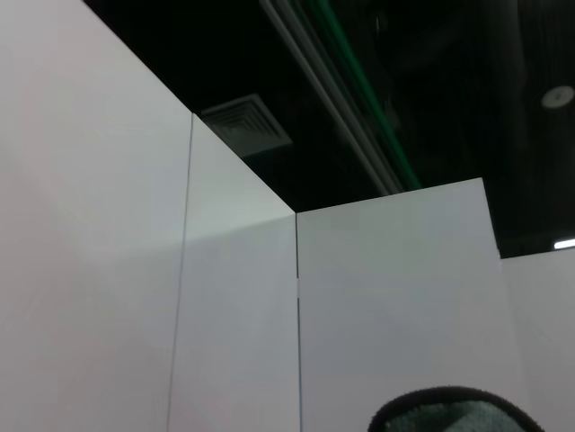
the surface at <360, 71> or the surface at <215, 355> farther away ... The surface at <360, 71>.
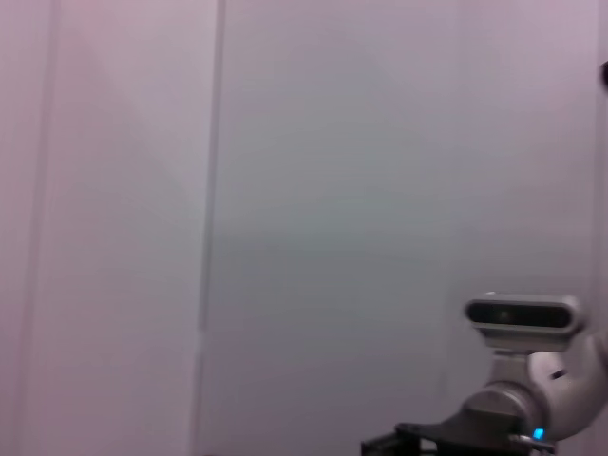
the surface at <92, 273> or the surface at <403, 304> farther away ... The surface at <403, 304>.
